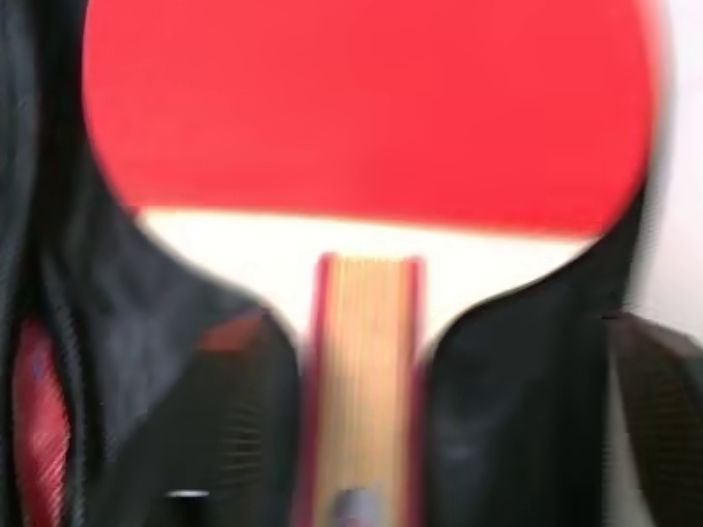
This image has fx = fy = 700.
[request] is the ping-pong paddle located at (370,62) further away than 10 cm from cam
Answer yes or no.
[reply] yes
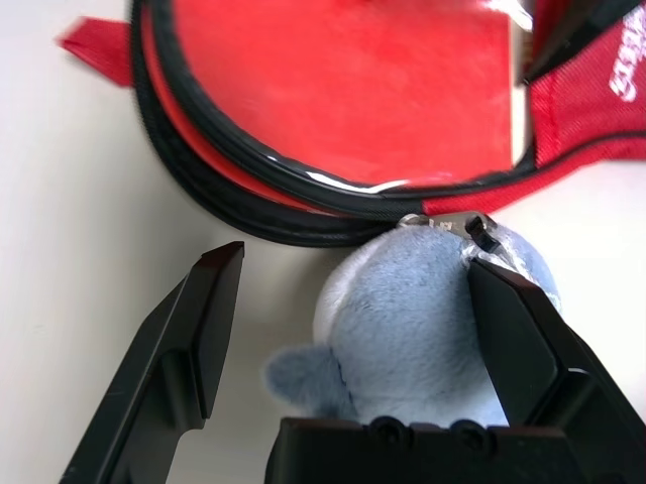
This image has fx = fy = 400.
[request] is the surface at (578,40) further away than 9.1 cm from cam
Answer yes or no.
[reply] yes
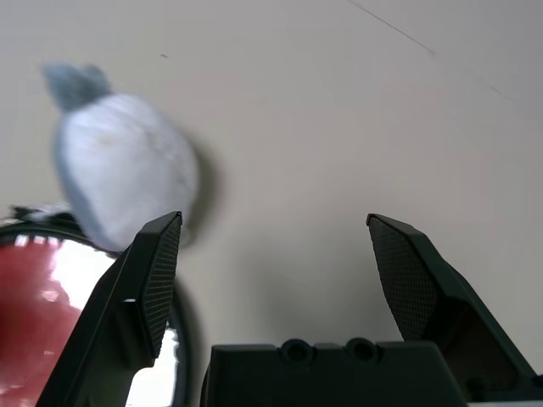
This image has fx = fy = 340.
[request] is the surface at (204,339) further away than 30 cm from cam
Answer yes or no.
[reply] no
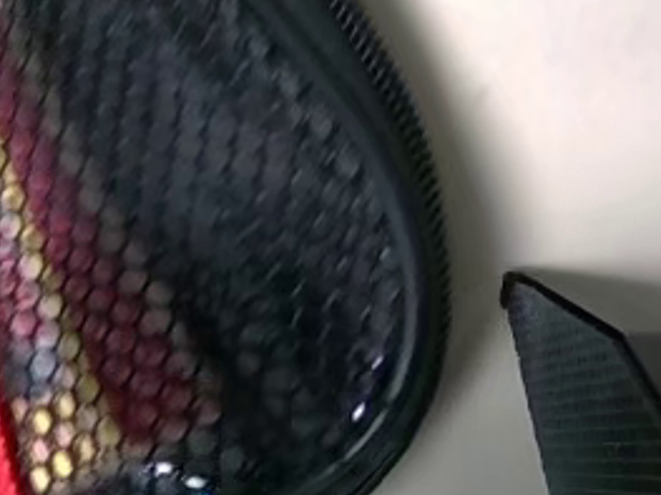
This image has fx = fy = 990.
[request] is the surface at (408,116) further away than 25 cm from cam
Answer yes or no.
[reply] no
